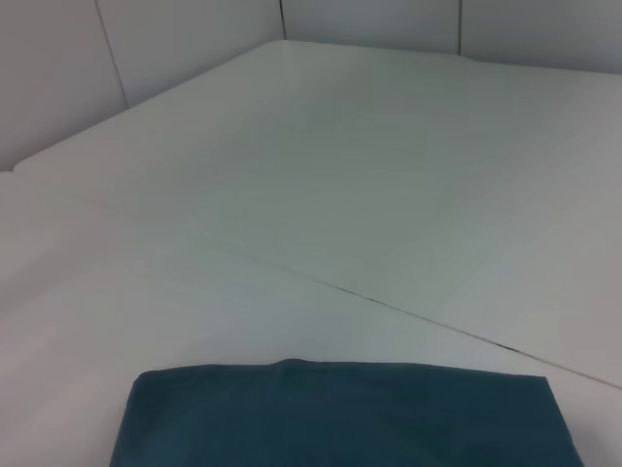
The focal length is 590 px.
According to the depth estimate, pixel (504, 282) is 49 cm from the camera.
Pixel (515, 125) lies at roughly 74 cm from the camera.
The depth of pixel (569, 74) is 85 cm.
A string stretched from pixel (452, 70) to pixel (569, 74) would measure 17 cm.
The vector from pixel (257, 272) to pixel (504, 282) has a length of 22 cm.
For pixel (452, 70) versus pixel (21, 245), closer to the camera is pixel (21, 245).
